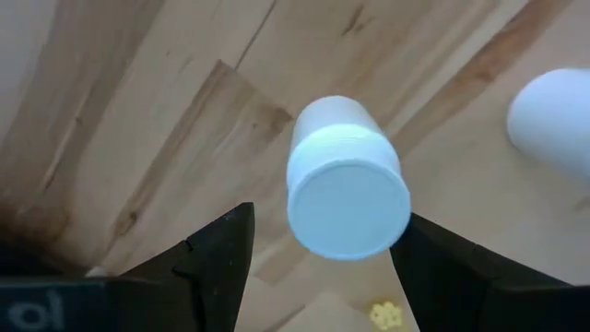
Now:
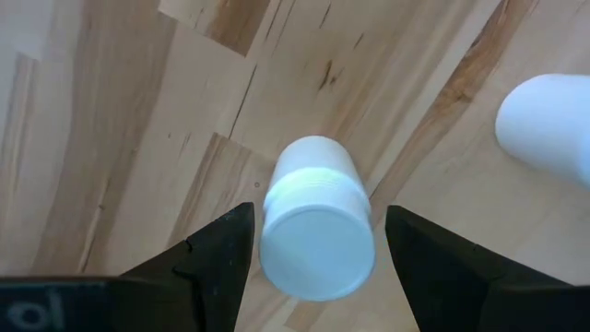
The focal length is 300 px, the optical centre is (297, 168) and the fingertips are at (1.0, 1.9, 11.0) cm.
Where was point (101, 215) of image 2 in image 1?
[77, 129]
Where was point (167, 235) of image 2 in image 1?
[148, 162]
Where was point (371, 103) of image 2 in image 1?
[393, 62]
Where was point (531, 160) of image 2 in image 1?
[539, 151]
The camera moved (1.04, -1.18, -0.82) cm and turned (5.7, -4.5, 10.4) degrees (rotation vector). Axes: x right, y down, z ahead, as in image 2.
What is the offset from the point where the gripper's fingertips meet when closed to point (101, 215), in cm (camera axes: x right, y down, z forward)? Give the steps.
In image 1: (77, 129)
Lens distortion: small
Corrected for the turn = (77, 129) rotated by (-5.7, 4.5, -10.4) degrees = (111, 196)
Shift in y = 196 - 215 = -19 px
Pixels from centre = 196 - 168 = 28 px
Depth = (focal length · move down - pixels from centre · move ahead) / shift = (300 · (-1.18) - 28 · (-0.82)) / (-19) = (-354 - (-22.96)) / (-19) = -331.04 / (-19) = 17.4 cm
Right of the camera = (x - centre x) · depth / focal length = (101 - 297) · 17.4 / 300 = -11.4 cm
Down from the camera = (y - centre y) · depth / focal length = (215 - 168) · 17.4 / 300 = 2.7 cm
Offset = (right, down, depth) - fingertips = (-11.4, 2.7, 17.4) - (1.0, 1.9, 11.0) = (-12.4, 0.8, 6.4) cm
Is that point where the fingertips would close? no
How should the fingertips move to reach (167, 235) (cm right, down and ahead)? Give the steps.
In image 1: (148, 162)
Lens distortion: small
Corrected for the turn = (148, 162) rotated by (-5.7, 4.5, -10.4) degrees = (179, 216)
Shift in y = 216 - 235 = -19 px
Pixels from centre = 216 - 168 = 48 px
Depth = (focal length · move down - pixels from centre · move ahead) / shift = (300 · (-1.18) - 48 · (-0.82)) / (-19) = (-354 - (-39.36)) / (-19) = -314.64 / (-19) = 16.6 cm
Right of the camera = (x - centre x) · depth / focal length = (167 - 297) · 16.6 / 300 = -7.2 cm
Down from the camera = (y - centre y) · depth / focal length = (235 - 168) · 16.6 / 300 = 3.7 cm
Offset = (right, down, depth) - fingertips = (-7.2, 3.7, 16.6) - (1.0, 1.9, 11.0) = (-8.2, 1.8, 5.6) cm
Is that point where the fingertips would close? no
